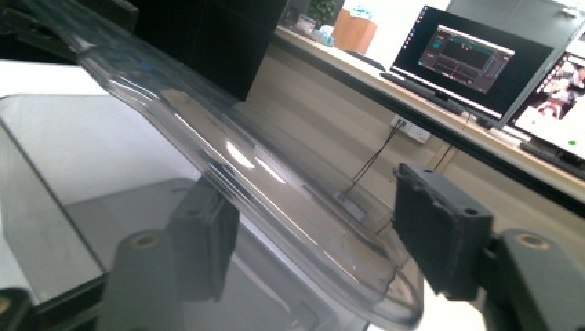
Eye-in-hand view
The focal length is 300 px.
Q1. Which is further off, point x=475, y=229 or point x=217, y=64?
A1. Point x=217, y=64.

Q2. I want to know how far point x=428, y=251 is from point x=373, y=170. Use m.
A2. ~1.41m.

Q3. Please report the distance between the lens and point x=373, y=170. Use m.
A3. ~1.44m.

